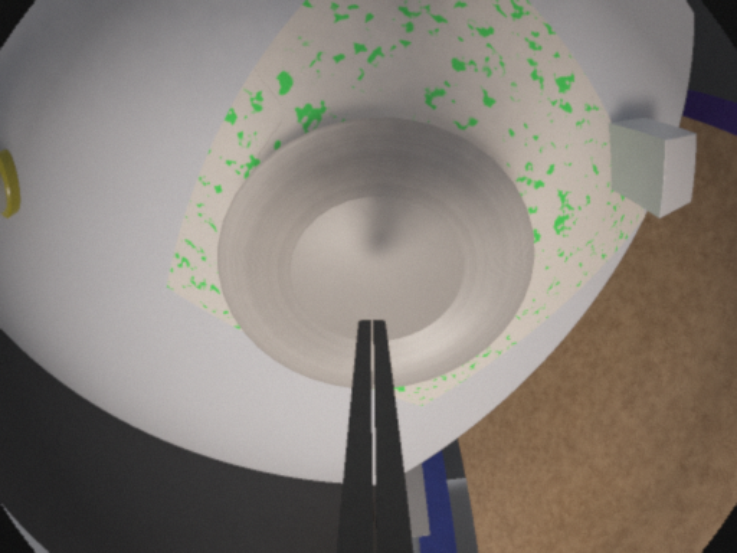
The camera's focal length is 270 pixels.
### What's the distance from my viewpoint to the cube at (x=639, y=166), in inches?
around 4.0in

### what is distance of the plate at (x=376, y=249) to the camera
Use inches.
around 6.7in

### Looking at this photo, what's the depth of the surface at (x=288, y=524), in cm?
around 42.2cm

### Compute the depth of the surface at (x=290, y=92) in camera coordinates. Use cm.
around 11.7cm

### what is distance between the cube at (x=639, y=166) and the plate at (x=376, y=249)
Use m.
around 0.197m

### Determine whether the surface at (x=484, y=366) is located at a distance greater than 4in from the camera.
yes

